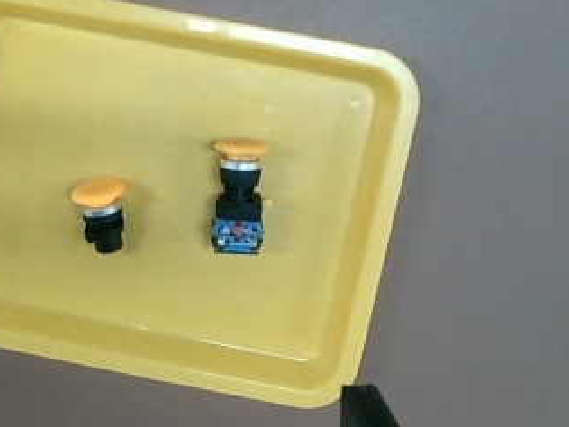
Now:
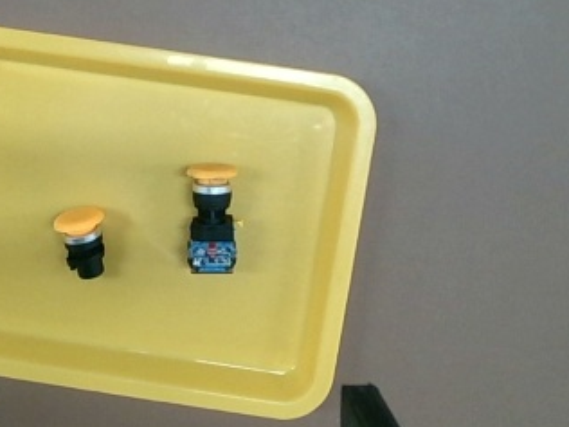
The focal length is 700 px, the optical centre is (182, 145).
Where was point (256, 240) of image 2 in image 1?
[284, 221]
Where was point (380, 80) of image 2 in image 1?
[425, 57]
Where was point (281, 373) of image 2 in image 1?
[303, 360]
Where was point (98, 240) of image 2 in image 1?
[117, 214]
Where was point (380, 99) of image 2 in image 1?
[424, 78]
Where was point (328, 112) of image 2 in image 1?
[367, 89]
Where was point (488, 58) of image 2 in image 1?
[542, 39]
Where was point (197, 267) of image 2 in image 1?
[221, 246]
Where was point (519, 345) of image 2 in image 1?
[555, 342]
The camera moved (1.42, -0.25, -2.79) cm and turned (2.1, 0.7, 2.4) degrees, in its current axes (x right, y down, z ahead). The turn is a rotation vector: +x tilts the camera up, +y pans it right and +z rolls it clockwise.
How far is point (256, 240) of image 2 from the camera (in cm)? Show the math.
In image 1: (284, 221)
Lens distortion: small
With the camera's turn undone = (284, 221) rotated by (-2.1, -0.7, -2.4) degrees = (279, 243)
Parallax in x = 279 - 256 = 23 px
Pixels from centre = 279 - 182 = 97 px
Depth = (focal length * move right - pixels from centre * move ahead) / parallax = (700 * 1.42 - 97 * (-2.79)) / 23 = (994 - (-270.63)) / 23 = 1264.63 / 23 = 55.0 cm
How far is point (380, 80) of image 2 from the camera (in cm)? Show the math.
In image 1: (425, 57)
Lens distortion: small
With the camera's turn undone = (425, 57) rotated by (-2.1, -0.7, -2.4) degrees = (411, 73)
Parallax in x = 411 - 380 = 31 px
Pixels from centre = 411 - 182 = 229 px
Depth = (focal length * move right - pixels from centre * move ahead) / parallax = (700 * 1.42 - 229 * (-2.79)) / 31 = (994 - (-638.91)) / 31 = 1632.91 / 31 = 52.7 cm
